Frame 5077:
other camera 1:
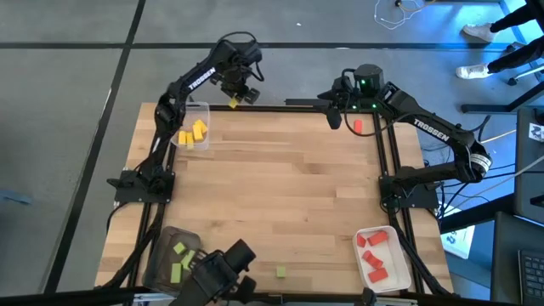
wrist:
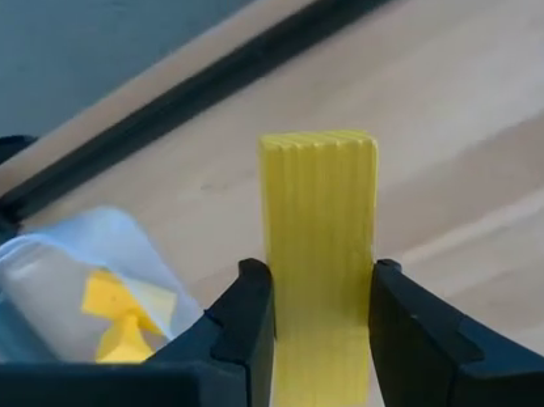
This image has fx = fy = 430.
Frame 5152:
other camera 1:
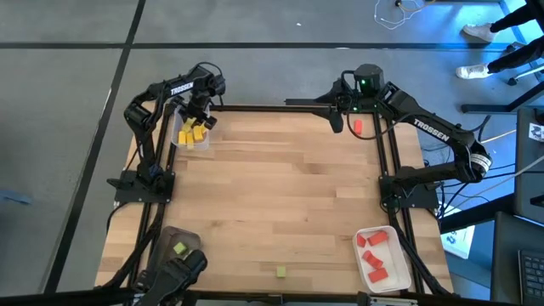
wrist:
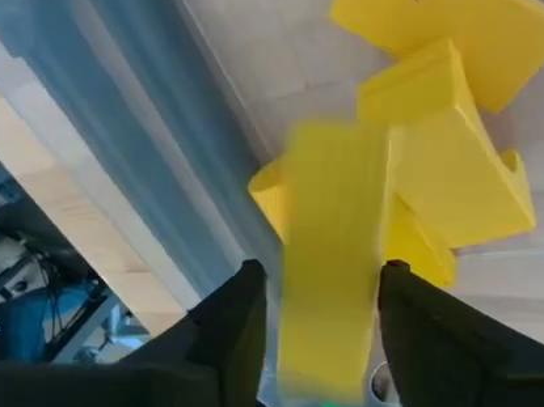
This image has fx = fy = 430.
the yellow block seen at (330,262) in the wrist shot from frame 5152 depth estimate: 102 millimeters
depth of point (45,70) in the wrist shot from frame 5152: 171 millimeters
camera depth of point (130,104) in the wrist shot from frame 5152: 173 millimeters
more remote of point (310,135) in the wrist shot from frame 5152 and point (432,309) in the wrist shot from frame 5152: point (310,135) in the wrist shot from frame 5152
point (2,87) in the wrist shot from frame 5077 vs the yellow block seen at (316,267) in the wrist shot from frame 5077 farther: point (2,87) in the wrist shot from frame 5077
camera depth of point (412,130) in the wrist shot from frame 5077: 258 millimeters
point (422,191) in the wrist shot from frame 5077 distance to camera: 268 millimeters
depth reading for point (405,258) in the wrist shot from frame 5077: 281 millimeters
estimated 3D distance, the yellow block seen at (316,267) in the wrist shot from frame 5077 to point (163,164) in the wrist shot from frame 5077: 195 millimeters
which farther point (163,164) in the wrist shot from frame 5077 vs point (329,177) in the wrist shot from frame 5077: point (163,164) in the wrist shot from frame 5077
